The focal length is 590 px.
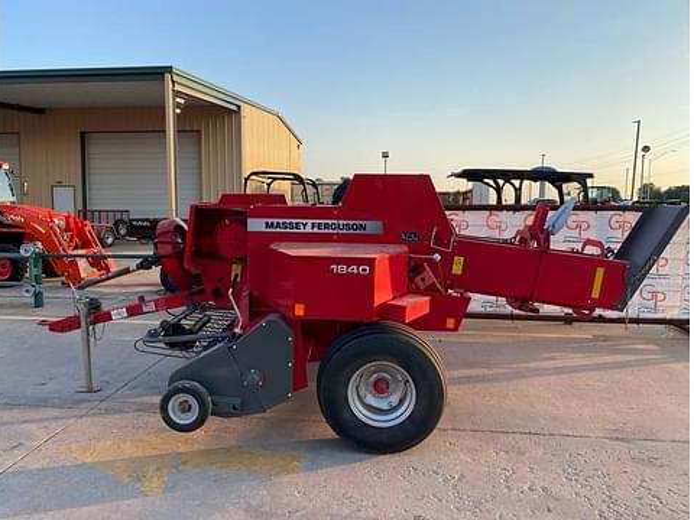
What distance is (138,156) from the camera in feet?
72.6

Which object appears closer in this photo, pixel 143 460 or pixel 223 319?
pixel 143 460

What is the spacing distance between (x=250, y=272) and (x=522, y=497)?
2449mm

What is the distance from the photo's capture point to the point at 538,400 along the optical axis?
5.06 metres

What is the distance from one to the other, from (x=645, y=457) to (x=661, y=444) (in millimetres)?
300

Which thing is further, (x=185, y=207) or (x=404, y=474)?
(x=185, y=207)

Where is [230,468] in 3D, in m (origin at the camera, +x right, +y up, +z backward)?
(-0.74, -1.33, -3.75)

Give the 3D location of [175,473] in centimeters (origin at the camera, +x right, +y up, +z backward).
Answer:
(-107, -134, -369)

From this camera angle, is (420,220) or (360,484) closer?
(360,484)

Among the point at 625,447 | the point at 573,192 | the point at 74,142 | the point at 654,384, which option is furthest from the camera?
the point at 74,142

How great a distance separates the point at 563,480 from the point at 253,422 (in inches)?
87.4

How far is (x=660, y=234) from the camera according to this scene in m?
4.91

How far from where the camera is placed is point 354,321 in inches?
157

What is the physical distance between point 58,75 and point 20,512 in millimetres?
15466

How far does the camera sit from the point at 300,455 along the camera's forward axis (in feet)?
12.9

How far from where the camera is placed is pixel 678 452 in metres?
4.04

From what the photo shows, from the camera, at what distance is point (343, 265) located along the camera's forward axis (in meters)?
3.83

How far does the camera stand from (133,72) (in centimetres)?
1500

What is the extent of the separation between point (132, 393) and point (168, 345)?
0.53 metres

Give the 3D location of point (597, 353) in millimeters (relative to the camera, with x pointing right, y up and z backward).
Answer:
(2794, -1039, -6591)

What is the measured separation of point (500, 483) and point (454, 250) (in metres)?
1.77

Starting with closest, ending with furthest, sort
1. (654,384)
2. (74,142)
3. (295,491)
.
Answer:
(295,491), (654,384), (74,142)

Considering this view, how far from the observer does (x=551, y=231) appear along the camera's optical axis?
462 centimetres
